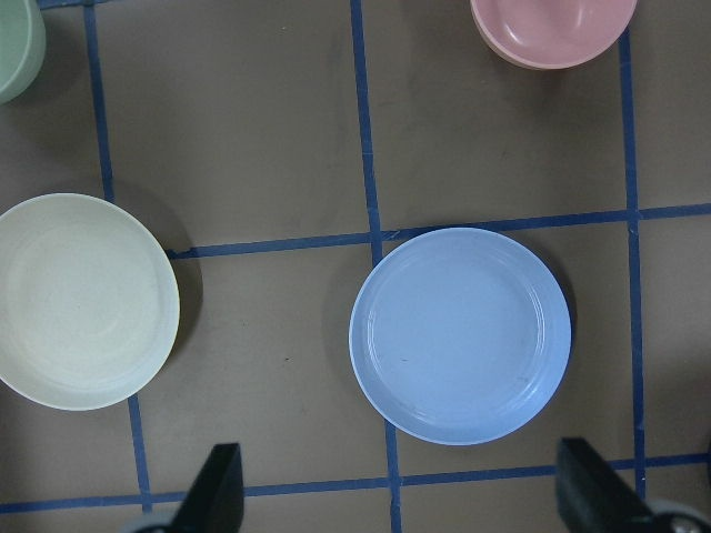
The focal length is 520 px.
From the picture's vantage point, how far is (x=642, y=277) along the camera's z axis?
18.95 inches

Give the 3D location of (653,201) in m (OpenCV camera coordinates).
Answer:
(0.273, -0.060, 0.475)

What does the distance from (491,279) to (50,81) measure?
450 millimetres

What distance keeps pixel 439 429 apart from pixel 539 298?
0.155 metres

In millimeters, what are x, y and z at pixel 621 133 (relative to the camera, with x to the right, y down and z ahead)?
(240, -121, 470)

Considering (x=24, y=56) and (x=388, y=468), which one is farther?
(x=388, y=468)

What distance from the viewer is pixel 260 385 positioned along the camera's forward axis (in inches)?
19.61

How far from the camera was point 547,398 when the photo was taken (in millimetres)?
481

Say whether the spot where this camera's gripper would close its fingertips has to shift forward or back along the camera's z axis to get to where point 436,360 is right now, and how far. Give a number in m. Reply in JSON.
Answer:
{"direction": "forward", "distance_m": 0.331}

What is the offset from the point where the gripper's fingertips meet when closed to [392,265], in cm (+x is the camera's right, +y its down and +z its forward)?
(2.0, -5.8, 31.7)

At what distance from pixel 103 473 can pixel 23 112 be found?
35.6 cm

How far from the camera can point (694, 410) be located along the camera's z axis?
49.1 cm

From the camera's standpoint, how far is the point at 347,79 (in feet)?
1.548

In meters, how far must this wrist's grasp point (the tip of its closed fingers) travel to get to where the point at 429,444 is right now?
0.364

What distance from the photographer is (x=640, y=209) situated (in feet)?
1.561

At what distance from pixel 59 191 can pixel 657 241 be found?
561 millimetres

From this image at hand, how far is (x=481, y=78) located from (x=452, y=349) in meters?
0.251

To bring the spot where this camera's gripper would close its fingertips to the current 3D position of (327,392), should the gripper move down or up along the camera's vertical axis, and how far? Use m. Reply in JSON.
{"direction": "down", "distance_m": 0.064}

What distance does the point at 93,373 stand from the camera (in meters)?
0.493

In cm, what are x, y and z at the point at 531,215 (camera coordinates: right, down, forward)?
(16.1, -4.7, 47.9)

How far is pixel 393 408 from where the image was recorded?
1.609 ft

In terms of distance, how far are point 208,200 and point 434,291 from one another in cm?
22.9

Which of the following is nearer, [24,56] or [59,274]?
[24,56]

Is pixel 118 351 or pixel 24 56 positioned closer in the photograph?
pixel 24 56

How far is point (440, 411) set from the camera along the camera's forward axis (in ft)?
1.623
